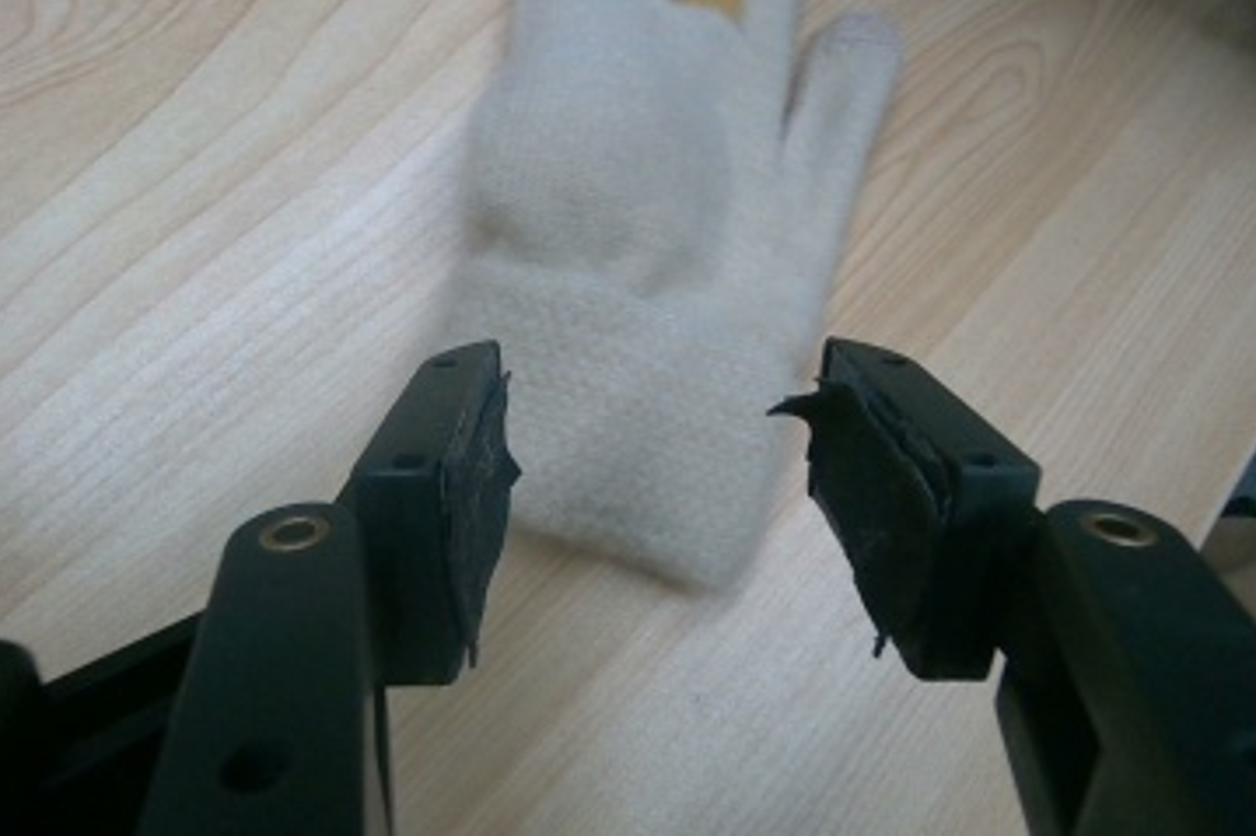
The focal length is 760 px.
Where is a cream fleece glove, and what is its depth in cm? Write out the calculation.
Pixel: (666, 159)
Edge pixels: (467, 208), (819, 311)
Size in the image = sqrt((819 - 467)**2 + (311 - 208)**2) = 367 px
True size ~ 8.3 cm
Distance = focal length * true size / size in the image = 760 * 8.3 / 367 = 17.2 cm
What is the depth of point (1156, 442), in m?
0.195
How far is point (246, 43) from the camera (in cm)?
17.3
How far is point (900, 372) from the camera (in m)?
0.096
